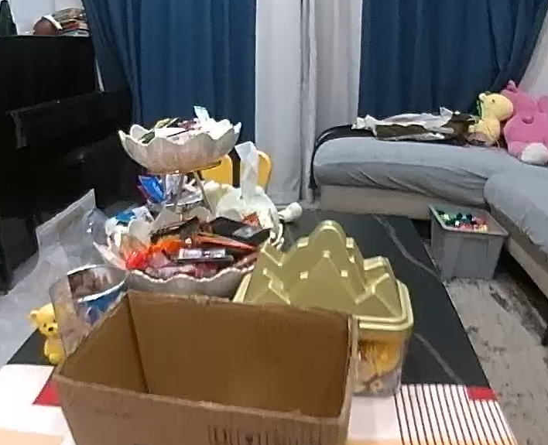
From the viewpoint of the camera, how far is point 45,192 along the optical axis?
2.099 meters

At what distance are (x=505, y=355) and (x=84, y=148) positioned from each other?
78.55 inches

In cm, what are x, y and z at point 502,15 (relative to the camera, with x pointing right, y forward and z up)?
(130.1, 243.0, 131.7)

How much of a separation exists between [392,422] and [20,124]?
1.723m

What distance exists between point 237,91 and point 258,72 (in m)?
0.162

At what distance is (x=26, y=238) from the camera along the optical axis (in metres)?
2.102

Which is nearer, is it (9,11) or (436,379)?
(436,379)

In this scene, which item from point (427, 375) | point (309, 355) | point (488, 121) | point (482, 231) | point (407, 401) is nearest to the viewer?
point (309, 355)

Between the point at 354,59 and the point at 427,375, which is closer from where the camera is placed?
the point at 427,375

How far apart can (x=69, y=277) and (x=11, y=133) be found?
1.366 m

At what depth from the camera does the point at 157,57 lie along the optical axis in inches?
104.28

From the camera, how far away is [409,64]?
2.641 metres

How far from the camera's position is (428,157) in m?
2.008

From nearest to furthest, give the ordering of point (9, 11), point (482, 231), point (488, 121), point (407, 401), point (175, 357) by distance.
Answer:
point (175, 357) → point (407, 401) → point (482, 231) → point (9, 11) → point (488, 121)

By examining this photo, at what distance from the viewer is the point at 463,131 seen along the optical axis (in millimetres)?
2294

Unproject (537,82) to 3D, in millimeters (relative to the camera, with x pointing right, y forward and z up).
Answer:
(1614, 2618, 984)

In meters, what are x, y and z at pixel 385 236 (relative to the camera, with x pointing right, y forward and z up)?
(0.252, 1.074, -0.027)

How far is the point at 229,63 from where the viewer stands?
262.9 centimetres

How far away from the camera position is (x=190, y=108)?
8.889 ft

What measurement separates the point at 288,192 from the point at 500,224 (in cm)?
131.9

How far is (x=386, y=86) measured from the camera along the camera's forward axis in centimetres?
268.4

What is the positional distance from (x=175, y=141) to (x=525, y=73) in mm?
2697

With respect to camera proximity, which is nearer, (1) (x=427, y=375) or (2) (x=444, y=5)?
(1) (x=427, y=375)
